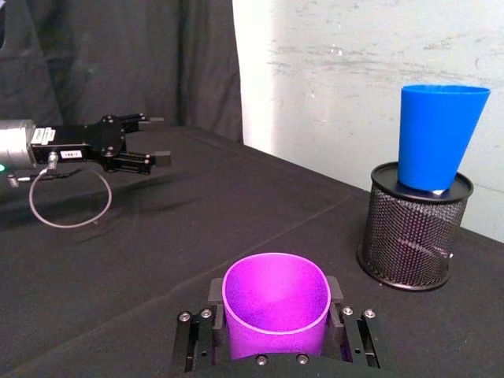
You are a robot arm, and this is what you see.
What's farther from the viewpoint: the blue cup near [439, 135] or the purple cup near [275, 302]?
The blue cup.
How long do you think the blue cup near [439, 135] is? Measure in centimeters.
Approximately 9.6 cm.
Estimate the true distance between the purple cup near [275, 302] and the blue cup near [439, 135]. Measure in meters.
Approximately 0.181 m.
